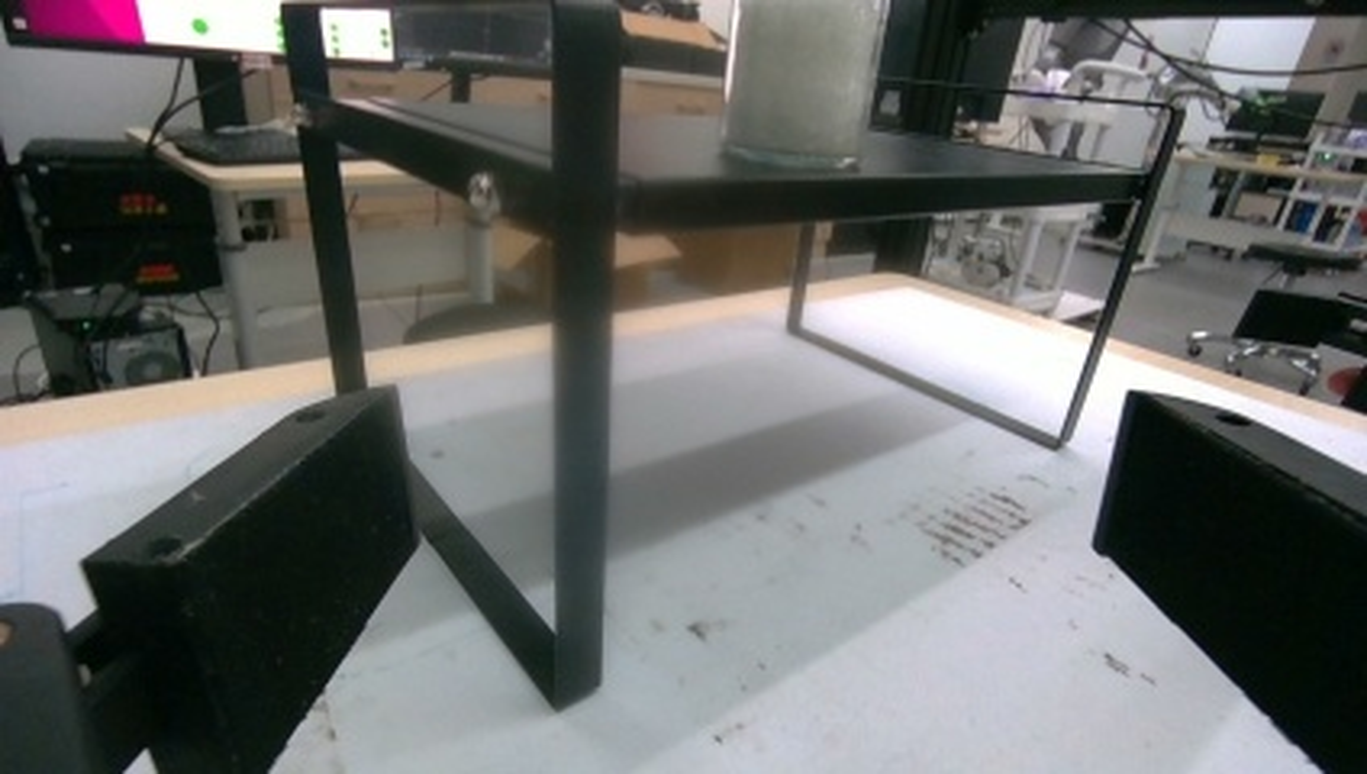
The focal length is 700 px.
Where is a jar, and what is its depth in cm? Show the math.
Location: (804, 46)
Edges: (726, 76), (871, 86)
Size in pixels = √((871 - 726)² + (86 - 76)²) = 145 px
Actual size ≈ 4.4 cm
Depth = focal length · actual size / size in pixels = 700 · 4.4 / 145 = 21.2 cm
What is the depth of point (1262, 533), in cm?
6.5
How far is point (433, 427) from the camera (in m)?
0.345
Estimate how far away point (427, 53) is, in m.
1.534
